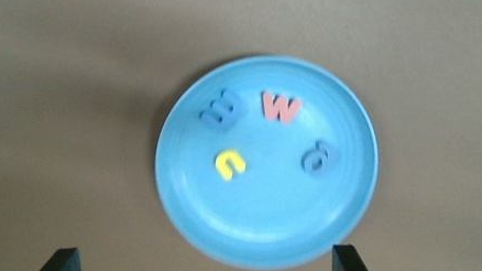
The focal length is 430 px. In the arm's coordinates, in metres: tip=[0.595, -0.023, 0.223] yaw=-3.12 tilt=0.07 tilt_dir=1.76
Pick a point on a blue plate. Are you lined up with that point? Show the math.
Blue plate: at (266, 155)
Where the gripper would land: (218, 117)
Error right in the image: about 0.044 m
Error up in the image: about -0.037 m
Image right, in the arm's axes = (cos(yaw), sin(yaw)) = (cos(-3.12), sin(-3.12)) = (-1.000, -0.022)
Image up, in the arm's axes = (-sin(yaw), cos(yaw)) = (0.022, -1.000)
Move = error right * image right + error up * image up = 0.044 * (-1.000, -0.022) + (-0.037) * (0.022, -1.000) = (-0.045, 0.036) m
New position = tip + move = (0.595, -0.023) + (-0.045, 0.036) = (0.550, 0.013) m
Distance to move = sqrt((-0.045)^2 + 0.036^2) = 0.058 m
Lined up (within 0.02 m)? 0.058 >= 0.02, so no
